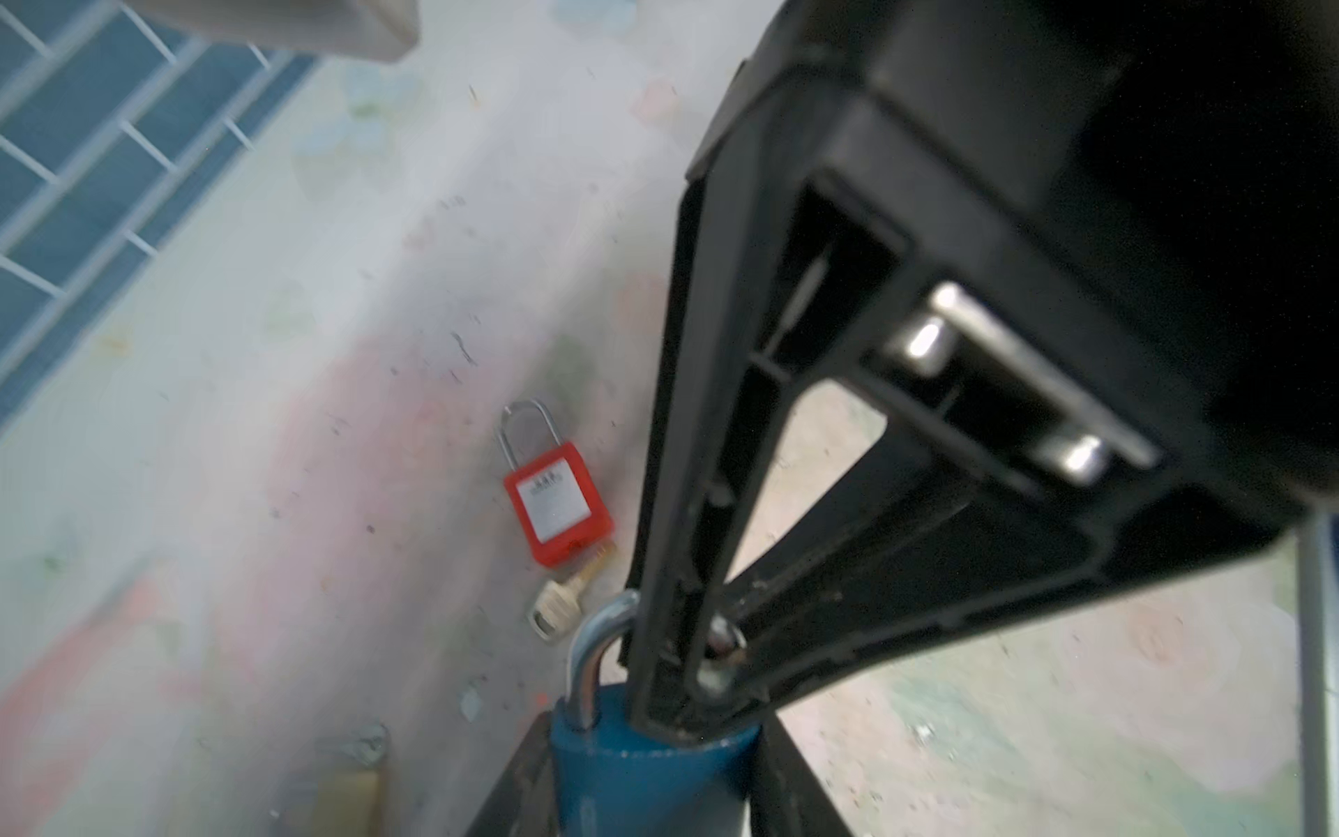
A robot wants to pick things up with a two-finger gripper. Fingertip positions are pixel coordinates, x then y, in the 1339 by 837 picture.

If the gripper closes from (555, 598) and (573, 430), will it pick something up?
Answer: Yes

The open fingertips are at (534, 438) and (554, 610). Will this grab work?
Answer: Yes

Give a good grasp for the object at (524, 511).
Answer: [[512, 539], [618, 477]]

